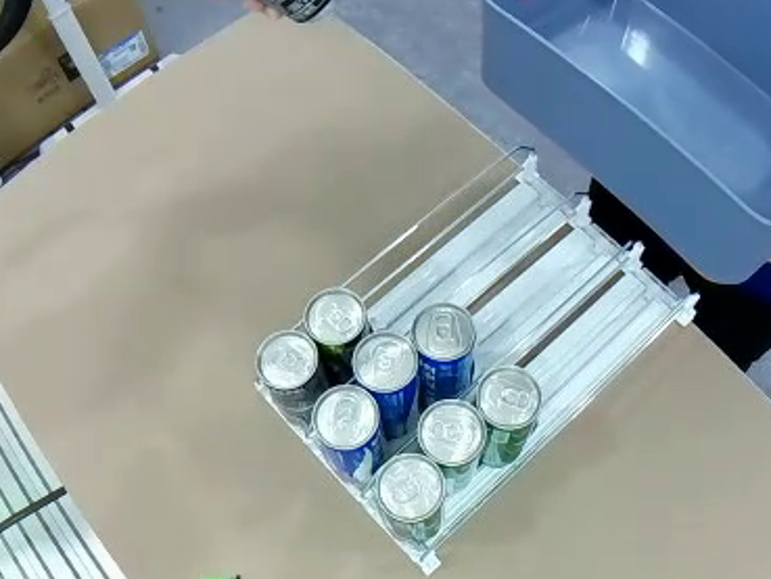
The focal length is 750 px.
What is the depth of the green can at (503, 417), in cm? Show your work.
Physical span ≈ 4.2 cm
Opposite edges: (483, 417), (538, 417)
Span in pixels = 538 - 483 = 55 px
Distance = focal length · physical span / span in pixels = 750 · 4.2 / 55 = 57.3 cm
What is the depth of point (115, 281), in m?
0.770
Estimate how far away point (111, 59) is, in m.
1.821
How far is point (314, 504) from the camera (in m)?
0.693
